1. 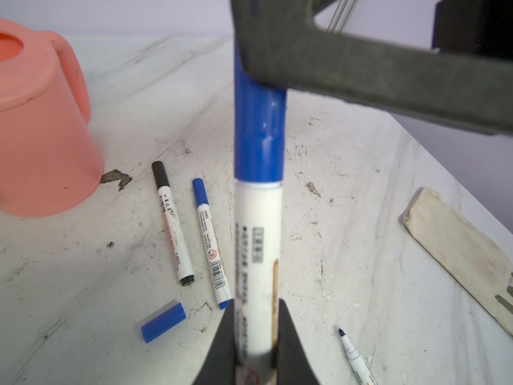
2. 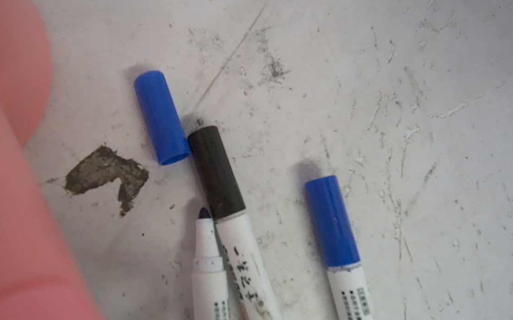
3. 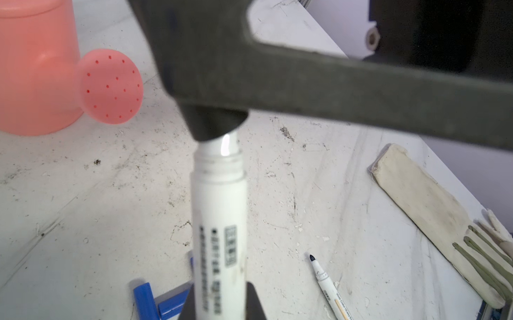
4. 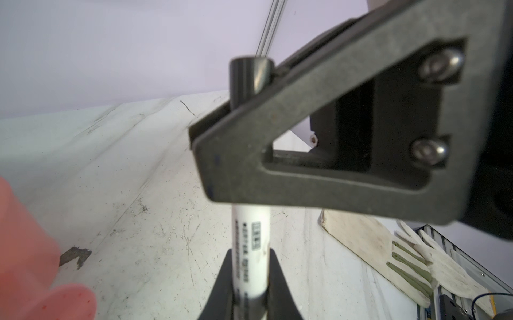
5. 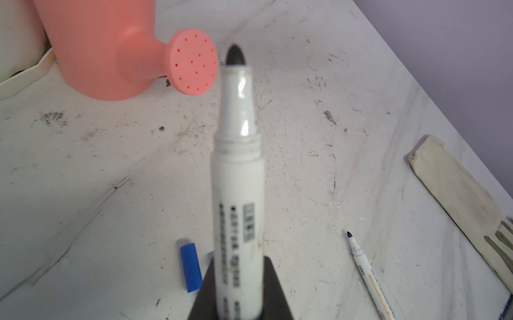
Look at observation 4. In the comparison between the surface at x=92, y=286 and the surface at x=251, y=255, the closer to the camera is the surface at x=251, y=255.
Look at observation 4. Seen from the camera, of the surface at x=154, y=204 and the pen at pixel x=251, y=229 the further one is the surface at x=154, y=204.
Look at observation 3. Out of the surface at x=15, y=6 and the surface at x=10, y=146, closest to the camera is the surface at x=15, y=6.
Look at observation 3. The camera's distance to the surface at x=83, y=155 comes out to 0.214 m.
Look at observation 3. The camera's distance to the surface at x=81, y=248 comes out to 0.178 m.
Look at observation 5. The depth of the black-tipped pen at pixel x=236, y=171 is 0.051 m.
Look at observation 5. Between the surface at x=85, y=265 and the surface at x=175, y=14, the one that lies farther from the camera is the surface at x=175, y=14.
